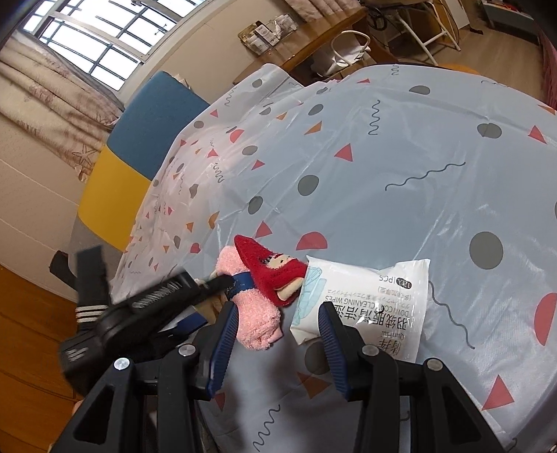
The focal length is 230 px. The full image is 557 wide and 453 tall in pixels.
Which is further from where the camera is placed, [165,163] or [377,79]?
[165,163]

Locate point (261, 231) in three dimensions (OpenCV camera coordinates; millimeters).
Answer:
(-23, 7, 302)

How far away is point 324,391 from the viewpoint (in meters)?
0.15

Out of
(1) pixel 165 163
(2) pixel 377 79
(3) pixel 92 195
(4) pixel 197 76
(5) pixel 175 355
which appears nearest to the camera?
(5) pixel 175 355

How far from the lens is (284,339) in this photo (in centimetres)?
20.3

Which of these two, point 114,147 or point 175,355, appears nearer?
point 175,355

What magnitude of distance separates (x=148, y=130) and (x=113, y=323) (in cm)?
85.8

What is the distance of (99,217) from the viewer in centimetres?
79.0

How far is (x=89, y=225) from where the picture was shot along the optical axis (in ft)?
2.59

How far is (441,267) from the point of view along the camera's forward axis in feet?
0.46

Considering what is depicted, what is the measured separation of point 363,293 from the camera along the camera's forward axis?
147 millimetres

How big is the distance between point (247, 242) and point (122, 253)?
96.3 centimetres

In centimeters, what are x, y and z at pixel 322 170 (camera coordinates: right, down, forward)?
(5.5, -7.1, 27.6)

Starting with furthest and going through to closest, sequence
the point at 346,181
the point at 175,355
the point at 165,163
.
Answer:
the point at 165,163 > the point at 346,181 > the point at 175,355

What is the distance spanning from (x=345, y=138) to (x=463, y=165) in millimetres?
156

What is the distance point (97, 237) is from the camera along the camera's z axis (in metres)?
0.82

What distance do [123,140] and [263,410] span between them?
3.209 feet

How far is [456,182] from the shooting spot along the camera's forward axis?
155mm

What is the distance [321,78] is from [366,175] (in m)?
0.70

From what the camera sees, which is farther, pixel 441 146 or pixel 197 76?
pixel 197 76

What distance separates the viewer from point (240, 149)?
429 millimetres

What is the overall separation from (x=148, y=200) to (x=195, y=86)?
2.071 ft

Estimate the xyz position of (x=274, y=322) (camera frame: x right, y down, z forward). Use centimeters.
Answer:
(-0.4, 9.0, 20.0)
